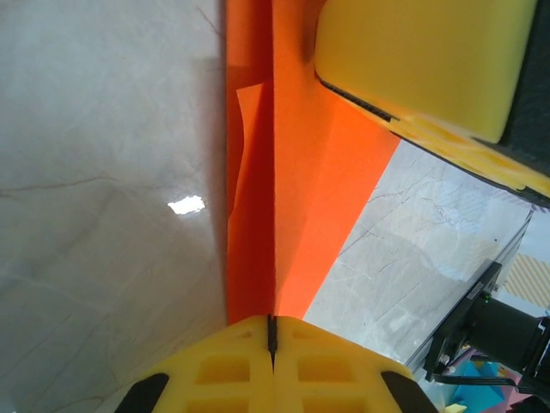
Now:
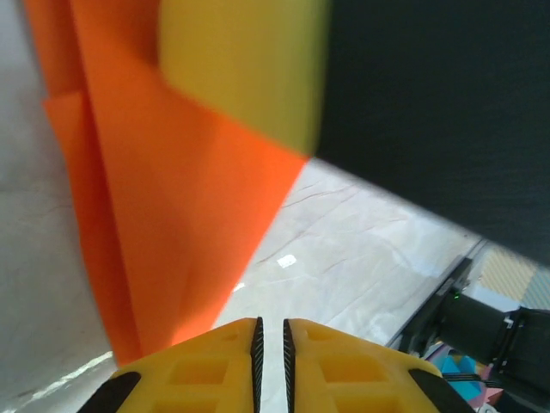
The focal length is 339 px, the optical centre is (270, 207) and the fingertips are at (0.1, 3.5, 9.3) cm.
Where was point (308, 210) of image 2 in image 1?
[373, 211]
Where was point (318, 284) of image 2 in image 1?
[373, 283]
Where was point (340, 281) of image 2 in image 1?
[390, 281]
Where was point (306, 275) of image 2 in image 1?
[364, 274]
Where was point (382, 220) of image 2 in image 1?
[431, 222]
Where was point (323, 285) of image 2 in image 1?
[376, 284]
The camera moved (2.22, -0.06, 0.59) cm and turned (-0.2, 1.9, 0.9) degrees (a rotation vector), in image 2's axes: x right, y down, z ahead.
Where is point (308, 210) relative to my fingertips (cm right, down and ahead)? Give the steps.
Match in image 1: (373, 211)
Lens distortion: small
With the camera's turn undone = (373, 211) rotated by (0.2, -1.9, -0.9) degrees = (361, 208)
Shift in x = 361 − 308 = 53 px
Pixels from centre = 361 − 270 = 91 px
Depth = (focal length × move right − pixels from centre × move ahead) ÷ shift = (339 × 2.22 − 91 × 0.59) ÷ 53 = (752.58 − 53.69) ÷ 53 = 698.89 ÷ 53 = 13.2 cm
Right of the camera = (x − centre x) × depth ÷ focal length = (308 − 270) × 13.2 ÷ 339 = 1.5 cm
Down from the camera = (y − centre y) × depth ÷ focal length = (210 − 207) × 13.2 ÷ 339 = 0.1 cm
From the fingertips = (right, down, depth) − fingertips = (1.5, 0.1, 13.2) − (0.1, 3.5, 9.3) = (1.4, -3.4, 3.9) cm
If I closed now, would that point be between the fingertips? no
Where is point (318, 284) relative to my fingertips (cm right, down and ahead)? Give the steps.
Match in image 1: (373, 283)
Lens distortion: small
With the camera's turn undone = (373, 283) rotated by (0.2, -1.9, -0.9) degrees = (362, 280)
Shift in x = 362 − 318 = 44 px
Pixels from centre = 362 − 270 = 92 px
Depth = (focal length × move right − pixels from centre × move ahead) ÷ shift = (339 × 2.22 − 92 × 0.59) ÷ 44 = (752.58 − 54.28) ÷ 44 = 698.3 ÷ 44 = 15.9 cm
Right of the camera = (x − centre x) × depth ÷ focal length = (318 − 270) × 15.9 ÷ 339 = 2.3 cm
Down from the camera = (y − centre y) × depth ÷ focal length = (284 − 207) × 15.9 ÷ 339 = 3.6 cm
From the fingertips = (right, down, depth) − fingertips = (2.3, 3.6, 15.9) − (0.1, 3.5, 9.3) = (2.2, 0.1, 6.6) cm
If I closed now, would that point be between the fingertips? no
